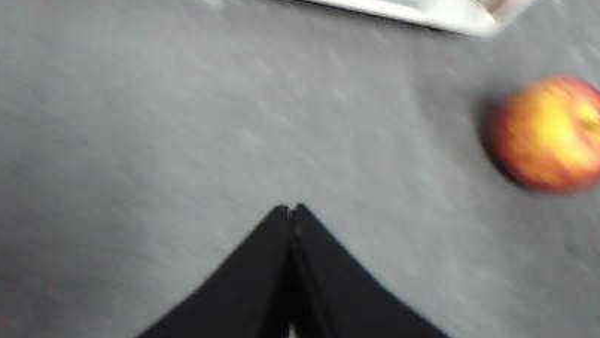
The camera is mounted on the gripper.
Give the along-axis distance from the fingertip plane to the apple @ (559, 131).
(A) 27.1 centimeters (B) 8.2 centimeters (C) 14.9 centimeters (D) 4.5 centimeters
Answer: (A)
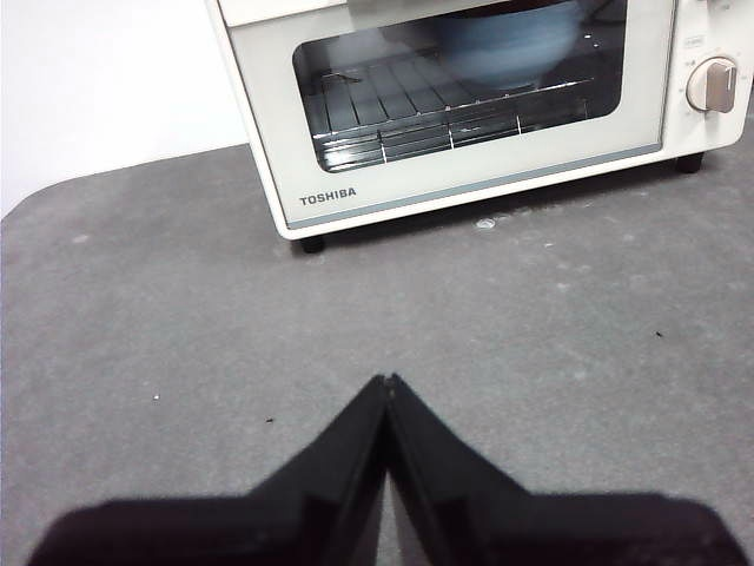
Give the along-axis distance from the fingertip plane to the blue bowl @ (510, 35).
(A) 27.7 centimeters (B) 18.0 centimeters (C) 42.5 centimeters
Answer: (A)
